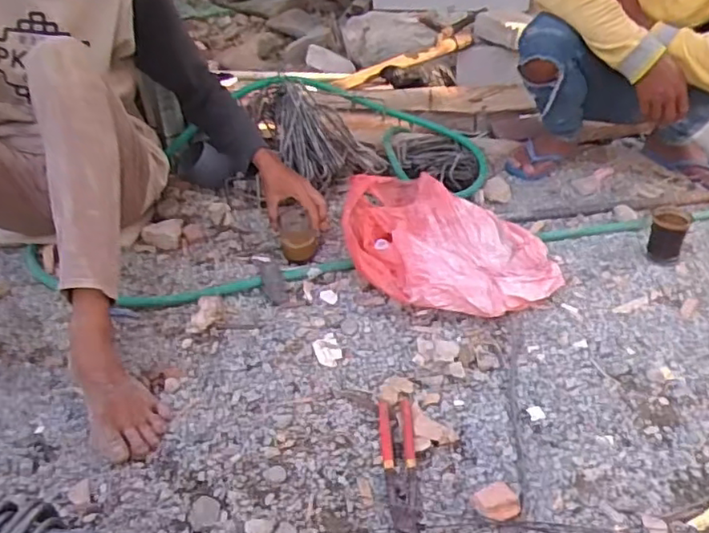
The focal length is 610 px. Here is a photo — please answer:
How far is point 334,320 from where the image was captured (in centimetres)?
105.6

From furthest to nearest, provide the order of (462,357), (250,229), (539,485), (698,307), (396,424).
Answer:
(250,229)
(698,307)
(462,357)
(396,424)
(539,485)

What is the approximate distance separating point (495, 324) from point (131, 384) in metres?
0.587

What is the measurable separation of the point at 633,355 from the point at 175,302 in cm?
79.4

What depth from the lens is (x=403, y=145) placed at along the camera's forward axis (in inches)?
60.27

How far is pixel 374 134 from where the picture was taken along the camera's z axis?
190.3cm

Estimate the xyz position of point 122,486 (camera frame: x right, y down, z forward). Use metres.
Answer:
(-0.295, 0.279, 0.780)

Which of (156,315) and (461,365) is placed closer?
(461,365)

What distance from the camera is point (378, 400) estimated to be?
89.9cm

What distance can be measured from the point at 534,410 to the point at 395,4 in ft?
6.405

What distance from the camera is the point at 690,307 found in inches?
42.25

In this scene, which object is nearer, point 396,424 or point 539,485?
point 539,485

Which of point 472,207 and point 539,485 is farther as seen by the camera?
point 472,207

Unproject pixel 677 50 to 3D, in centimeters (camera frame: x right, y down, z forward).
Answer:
(61.4, -41.0, 116.7)

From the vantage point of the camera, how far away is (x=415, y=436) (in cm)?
84.1

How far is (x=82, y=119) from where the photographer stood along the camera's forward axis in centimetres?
86.3

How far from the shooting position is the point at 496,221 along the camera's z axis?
3.828 feet

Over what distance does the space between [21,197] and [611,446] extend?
1.097 meters

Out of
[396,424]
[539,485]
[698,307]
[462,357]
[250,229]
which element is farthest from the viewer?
[250,229]

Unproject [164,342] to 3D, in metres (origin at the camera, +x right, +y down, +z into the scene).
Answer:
(-0.319, 0.127, 1.029)

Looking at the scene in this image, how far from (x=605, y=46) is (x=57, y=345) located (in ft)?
3.701

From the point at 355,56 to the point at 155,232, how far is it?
1338 millimetres

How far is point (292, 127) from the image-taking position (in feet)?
4.574
